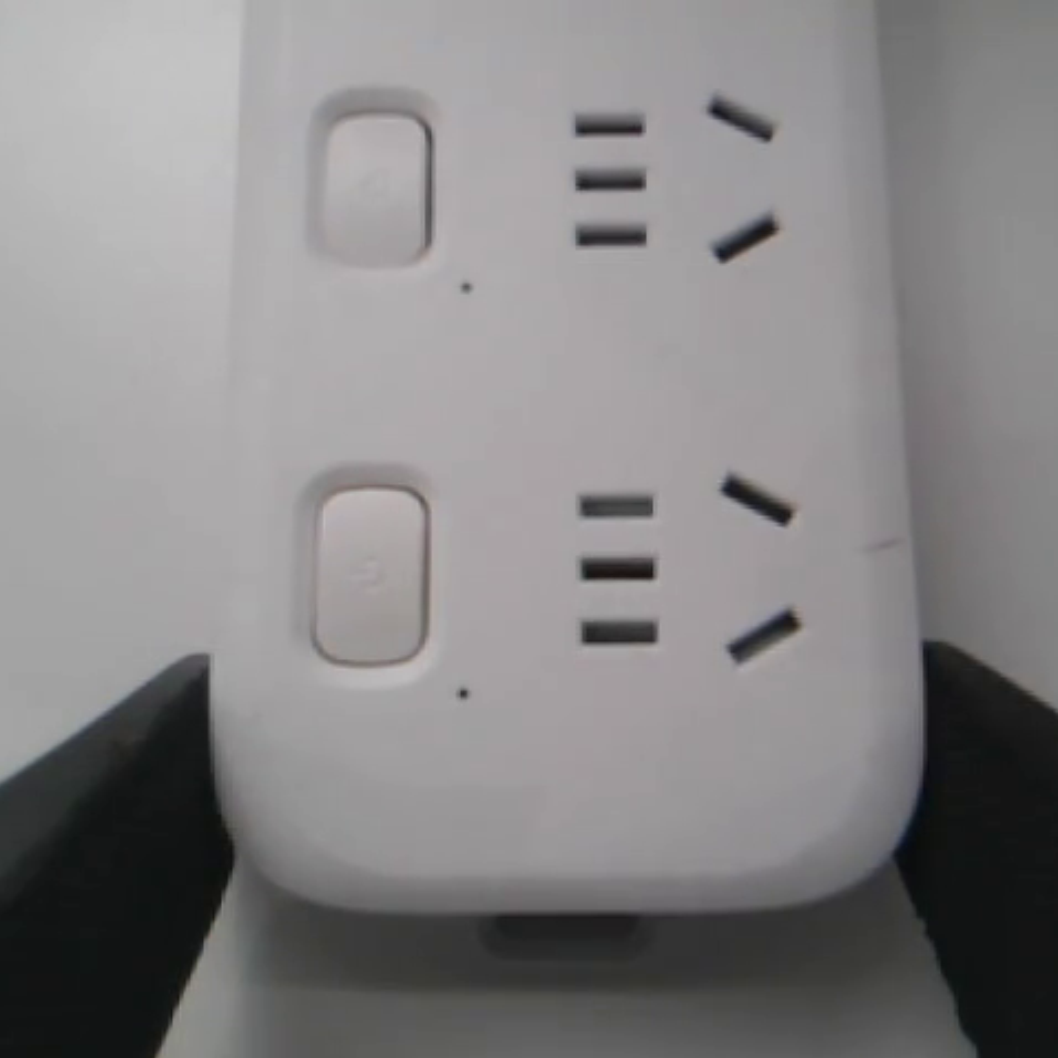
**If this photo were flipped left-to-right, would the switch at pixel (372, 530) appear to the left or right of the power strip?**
right

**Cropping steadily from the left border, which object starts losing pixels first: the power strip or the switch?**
the switch

